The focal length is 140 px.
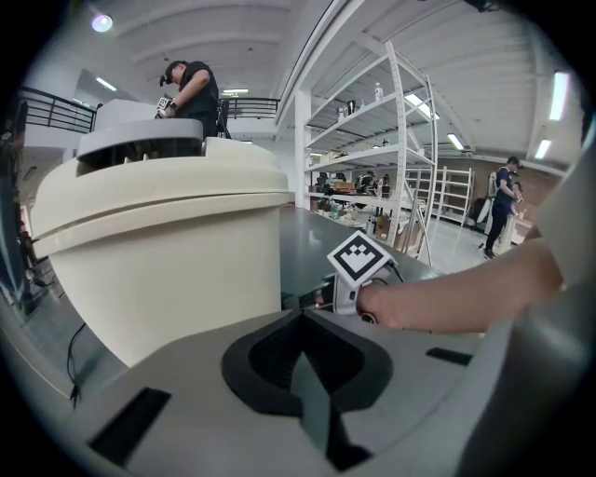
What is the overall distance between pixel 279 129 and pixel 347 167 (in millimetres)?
3467

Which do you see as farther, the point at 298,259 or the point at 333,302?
the point at 298,259

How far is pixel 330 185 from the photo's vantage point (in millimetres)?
2227

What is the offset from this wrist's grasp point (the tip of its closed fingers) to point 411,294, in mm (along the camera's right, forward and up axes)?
(134, 33, -17)

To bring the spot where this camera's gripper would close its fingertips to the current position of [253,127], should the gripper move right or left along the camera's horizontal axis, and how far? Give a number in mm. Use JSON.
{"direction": "left", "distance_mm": 1473}

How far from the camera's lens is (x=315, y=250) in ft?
2.980

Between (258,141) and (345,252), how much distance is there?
6.062m

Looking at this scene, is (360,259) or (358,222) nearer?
(360,259)

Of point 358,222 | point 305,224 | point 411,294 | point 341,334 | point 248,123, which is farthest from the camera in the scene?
point 248,123

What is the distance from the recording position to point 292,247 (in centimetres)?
95.4

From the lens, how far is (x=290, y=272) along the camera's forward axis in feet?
2.188

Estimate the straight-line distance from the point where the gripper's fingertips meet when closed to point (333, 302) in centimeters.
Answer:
8.8

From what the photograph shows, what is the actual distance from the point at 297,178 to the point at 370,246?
2.665 m

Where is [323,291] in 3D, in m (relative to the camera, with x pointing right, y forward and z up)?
(0.039, 0.211, -0.082)

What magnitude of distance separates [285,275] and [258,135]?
17.612 feet

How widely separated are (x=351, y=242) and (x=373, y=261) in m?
0.044

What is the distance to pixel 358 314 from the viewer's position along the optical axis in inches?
6.78

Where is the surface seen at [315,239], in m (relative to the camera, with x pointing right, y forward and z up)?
(0.126, 1.080, -0.005)

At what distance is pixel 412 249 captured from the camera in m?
1.201

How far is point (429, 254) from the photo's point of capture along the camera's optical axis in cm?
91.7

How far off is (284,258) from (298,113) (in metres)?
2.817

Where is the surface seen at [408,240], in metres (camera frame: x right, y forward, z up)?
(0.841, 0.922, -0.012)

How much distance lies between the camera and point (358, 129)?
4.416 feet

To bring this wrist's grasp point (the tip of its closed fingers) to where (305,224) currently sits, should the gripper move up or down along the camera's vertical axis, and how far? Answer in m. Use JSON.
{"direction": "up", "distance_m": 0.223}

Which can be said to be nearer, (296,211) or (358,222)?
(358,222)

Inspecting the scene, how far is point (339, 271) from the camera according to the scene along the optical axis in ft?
0.620

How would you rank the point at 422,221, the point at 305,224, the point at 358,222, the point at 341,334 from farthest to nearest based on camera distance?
1. the point at 358,222
2. the point at 305,224
3. the point at 422,221
4. the point at 341,334
